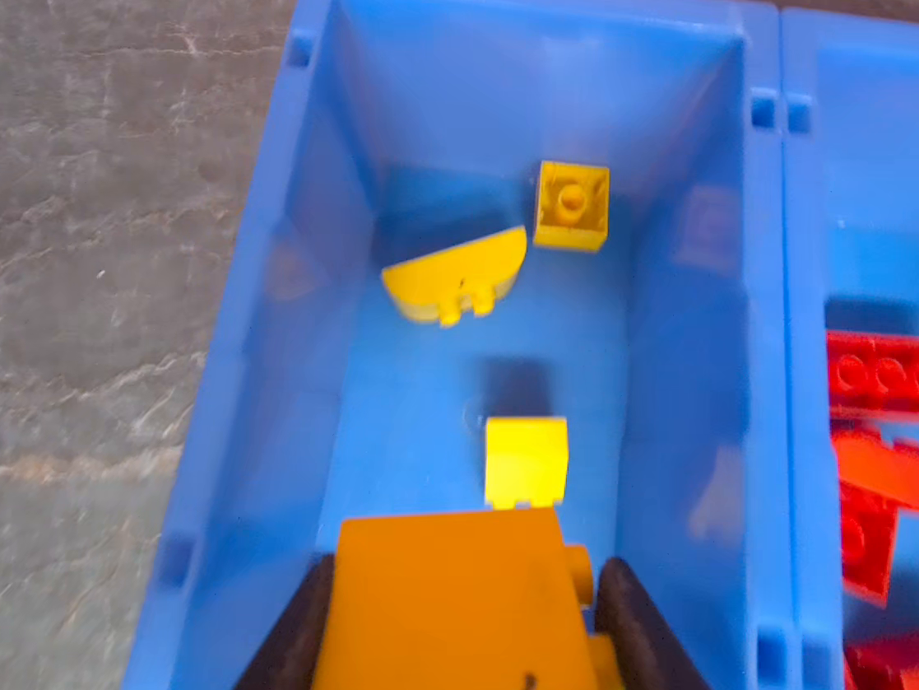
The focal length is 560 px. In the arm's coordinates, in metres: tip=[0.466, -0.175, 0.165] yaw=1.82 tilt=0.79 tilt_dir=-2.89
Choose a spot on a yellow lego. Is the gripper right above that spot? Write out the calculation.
Yellow lego: at (465, 676)
Going straight down, the gripper lands at: (462, 597)
Gap right in the image ≈ 0.001 m
Gap up in the image ≈ -0.005 m
Image right, in the arm's axes = (cos(yaw), sin(yaw)) = (cos(1.82), sin(1.82)) = (-0.247, 0.969)
Image up, in the arm's axes = (-sin(yaw), cos(yaw)) = (-0.969, -0.247)
Move = gap right · image right + gap up · image up = 0.001 · (-0.247, 0.969) + (-0.005) · (-0.969, -0.247) = (0.005, 0.002) m
New position = tip + move = (0.466, -0.175) + (0.005, 0.002) = (0.471, -0.173) m
Length of the move = √(0.005² + 0.002²) = 0.005 m
Lined up (within 0.02 m)? 0.005 < 0.02, so yes
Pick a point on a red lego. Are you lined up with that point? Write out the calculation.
Red lego: at (898, 377)
Going straight down, the gripper lands at: (462, 597)
Gap right in the image ≈ 0.184 m
Gap up in the image ≈ 0.053 m
Image right, in the arm's axes = (cos(yaw), sin(yaw)) = (cos(1.82), sin(1.82)) = (-0.247, 0.969)
Image up, in the arm's axes = (-sin(yaw), cos(yaw)) = (-0.969, -0.247)
Move = gap right · image right + gap up · image up = 0.184 · (-0.247, 0.969) + 0.053 · (-0.969, -0.247) = (-0.097, 0.165) m
New position = tip + move = (0.466, -0.175) + (-0.097, 0.165) = (0.369, -0.010) m
Length of the move = √((-0.097)² + 0.165²) = 0.191 m
Lined up (within 0.02 m)? 0.191 ≥ 0.02, so no
